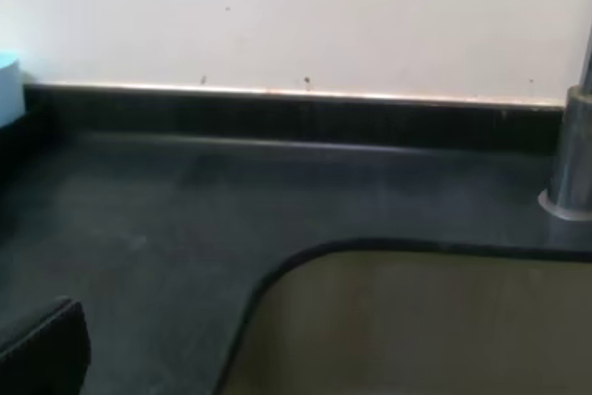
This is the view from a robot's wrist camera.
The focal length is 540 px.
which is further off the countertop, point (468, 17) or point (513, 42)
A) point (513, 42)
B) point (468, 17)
B
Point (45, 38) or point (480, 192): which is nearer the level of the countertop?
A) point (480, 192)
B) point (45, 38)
A
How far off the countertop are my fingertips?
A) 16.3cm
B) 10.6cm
A
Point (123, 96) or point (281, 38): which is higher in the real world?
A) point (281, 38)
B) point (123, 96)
A
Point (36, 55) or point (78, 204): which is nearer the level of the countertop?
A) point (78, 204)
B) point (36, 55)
A
